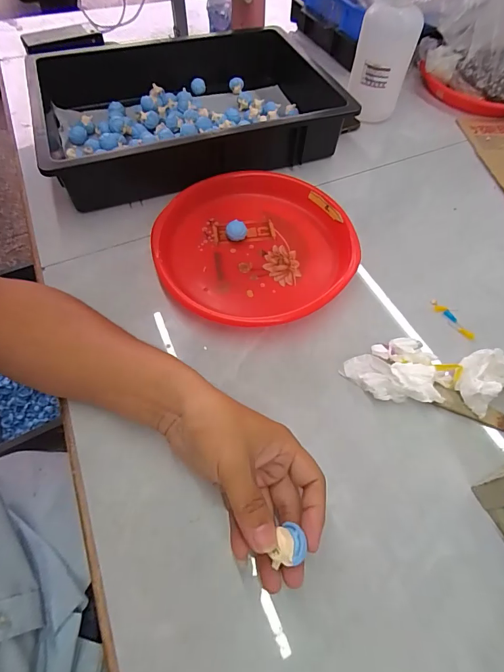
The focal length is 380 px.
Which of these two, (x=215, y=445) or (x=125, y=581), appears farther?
(x=125, y=581)

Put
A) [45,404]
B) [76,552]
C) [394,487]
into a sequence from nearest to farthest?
[394,487], [76,552], [45,404]

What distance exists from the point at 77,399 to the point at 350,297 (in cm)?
31.1

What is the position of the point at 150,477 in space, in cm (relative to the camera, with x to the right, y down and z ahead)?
(-9.1, 12.3, 36.9)

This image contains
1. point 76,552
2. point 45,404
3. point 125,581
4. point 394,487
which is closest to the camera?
point 125,581

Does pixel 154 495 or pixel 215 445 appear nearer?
pixel 215 445

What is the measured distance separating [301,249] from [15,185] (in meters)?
1.55

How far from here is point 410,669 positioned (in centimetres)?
31.5

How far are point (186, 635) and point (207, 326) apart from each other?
26.3cm

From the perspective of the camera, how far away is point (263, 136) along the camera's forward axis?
0.50 metres

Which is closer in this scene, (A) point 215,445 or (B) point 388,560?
(A) point 215,445

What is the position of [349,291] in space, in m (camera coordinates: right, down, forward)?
(0.116, -0.057, 0.452)

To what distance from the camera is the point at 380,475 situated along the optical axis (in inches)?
14.75

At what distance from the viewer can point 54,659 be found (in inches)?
16.10

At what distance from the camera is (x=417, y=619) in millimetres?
328

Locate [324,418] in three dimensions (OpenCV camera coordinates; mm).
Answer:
(73, 77, 397)

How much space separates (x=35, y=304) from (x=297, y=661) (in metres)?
0.36

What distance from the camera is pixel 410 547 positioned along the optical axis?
1.148ft

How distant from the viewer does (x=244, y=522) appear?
0.971ft

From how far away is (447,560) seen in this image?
1.137 ft

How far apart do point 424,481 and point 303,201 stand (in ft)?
1.20

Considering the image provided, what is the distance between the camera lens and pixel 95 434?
15.26 inches

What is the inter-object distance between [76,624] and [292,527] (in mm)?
279
